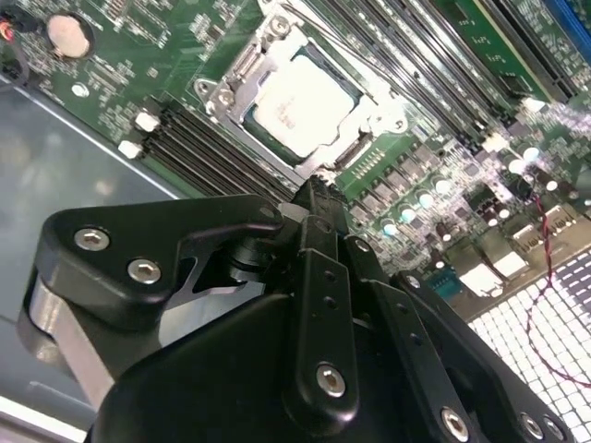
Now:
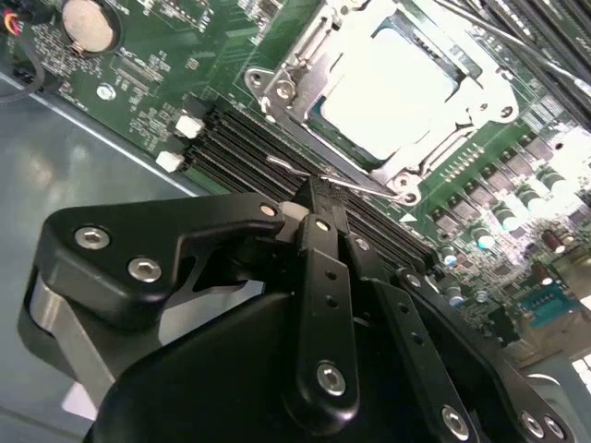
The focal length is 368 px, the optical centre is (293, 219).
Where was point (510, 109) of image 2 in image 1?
[401, 122]
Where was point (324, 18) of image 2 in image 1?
[254, 44]
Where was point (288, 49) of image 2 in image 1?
[228, 65]
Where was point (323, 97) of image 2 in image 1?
[255, 104]
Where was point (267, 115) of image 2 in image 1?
[211, 117]
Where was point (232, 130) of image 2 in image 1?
[183, 127]
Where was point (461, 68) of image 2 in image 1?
[360, 88]
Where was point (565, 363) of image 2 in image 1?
hidden
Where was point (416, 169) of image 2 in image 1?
[332, 166]
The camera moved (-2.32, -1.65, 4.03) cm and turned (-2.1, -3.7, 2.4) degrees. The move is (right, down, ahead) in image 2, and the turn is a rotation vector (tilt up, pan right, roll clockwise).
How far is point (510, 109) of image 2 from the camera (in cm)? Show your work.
Match in image 1: (401, 122)
Lens distortion: small
Corrected for the turn = (401, 122) rotated by (2.1, 3.7, -2.4) degrees = (424, 100)
Shift in x = 424 − 510 = -86 px
Pixels from centre = 424 − 293 = 131 px
Depth = (focal length × move right − pixels from centre × move ahead) ÷ shift = (368 × (-2.32) − 131 × 4.03) ÷ (-86) = (-853.76 − 527.93) ÷ (-86) = -1381.69 ÷ (-86) = 16.1 cm
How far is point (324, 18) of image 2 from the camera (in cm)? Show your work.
Match in image 1: (254, 44)
Lens distortion: small
Corrected for the turn = (254, 44) rotated by (2.1, 3.7, -2.4) degrees = (270, 29)
Shift in x = 270 − 324 = -54 px
Pixels from centre = 270 − 293 = -23 px
Depth = (focal length × move right − pixels from centre × move ahead) ÷ shift = (368 × (-2.32) − (-23) × 4.03) ÷ (-54) = (-853.76 − (-92.69)) ÷ (-54) = -761.07 ÷ (-54) = 14.1 cm
